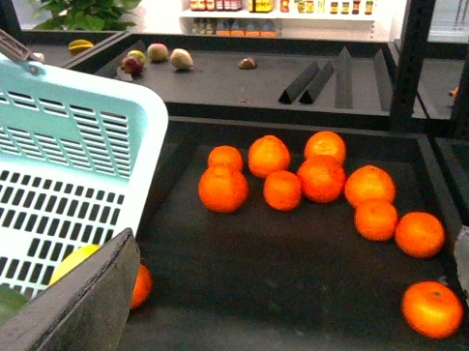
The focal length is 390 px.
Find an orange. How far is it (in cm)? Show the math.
Pixel: (421, 233)
Edges: (410, 255), (430, 215)
Size in the image = sqrt((430 - 410)**2 + (255 - 215)**2) = 45 px
Actual size ~ 7.9 cm
Depth = focal length * actual size / size in the image = 390 * 7.9 / 45 = 68.5 cm
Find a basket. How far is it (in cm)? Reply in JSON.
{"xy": [53, 147], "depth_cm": 45.0}
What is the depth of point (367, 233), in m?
0.685
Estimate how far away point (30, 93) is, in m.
0.361
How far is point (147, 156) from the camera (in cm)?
31.9
